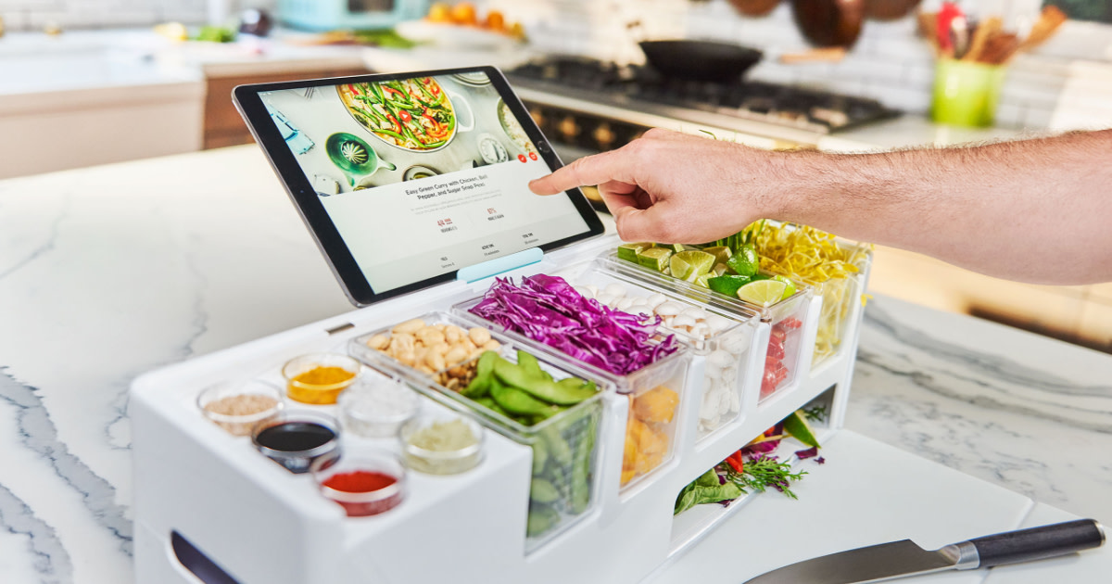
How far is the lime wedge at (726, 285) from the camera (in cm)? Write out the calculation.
Endpoints: (707, 279), (748, 282)
Actual span ≈ 4.5 cm
Span in pixels = √((748 - 707)² + (282 - 279)²) = 41 px
Focal length ≈ 870 px
Depth = focal length × actual span / span in pixels = 870 × 4.5 / 41 = 95.5 cm
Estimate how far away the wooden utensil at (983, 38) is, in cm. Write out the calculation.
Endpoints: (998, 16), (965, 60)
Actual span ≈ 17.2 cm
Span in pixels = √((998 - 965)² + (60 - 16)²) = 55 px
Depth = focal length × actual span / span in pixels = 870 × 17.2 / 55 = 272.1 cm
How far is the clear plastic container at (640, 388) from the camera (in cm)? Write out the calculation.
Endpoints: (474, 298), (643, 476)
Actual span ≈ 21.8 cm
Span in pixels = √((643 - 474)² + (476 - 298)²) = 245 px
Depth = focal length × actual span / span in pixels = 870 × 21.8 / 245 = 77.4 cm
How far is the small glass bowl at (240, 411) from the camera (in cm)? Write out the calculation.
Endpoints: (197, 404), (283, 404)
Actual span ≈ 6.4 cm
Span in pixels = 283 - 197 = 86 px
Depth = focal length × actual span / span in pixels = 870 × 6.4 / 86 = 64.7 cm
